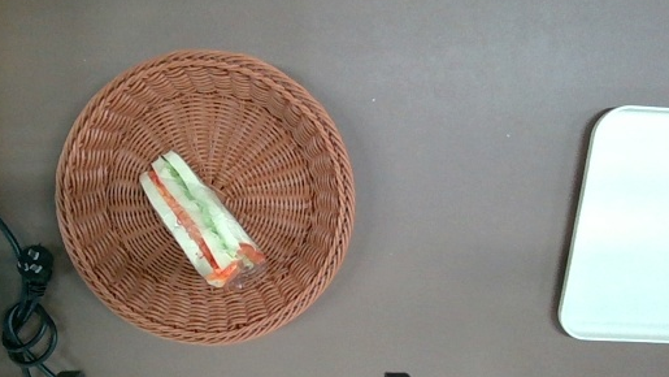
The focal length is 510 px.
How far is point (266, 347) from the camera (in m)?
0.586
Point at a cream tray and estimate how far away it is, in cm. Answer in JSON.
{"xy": [637, 225], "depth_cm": 55.5}
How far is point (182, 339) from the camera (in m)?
0.525
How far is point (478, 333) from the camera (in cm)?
58.5
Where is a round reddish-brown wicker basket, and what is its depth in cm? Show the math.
Pixel: (285, 147)
Edge pixels: (55, 197), (353, 197)
Size in pixels = 353 - 55 = 298 px
Real size ~ 29.2 cm
Distance from the camera = focal length * real size / size in pixels = 510 * 29.2 / 298 = 50.0 cm
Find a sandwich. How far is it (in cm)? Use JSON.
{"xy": [199, 220], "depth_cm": 45.9}
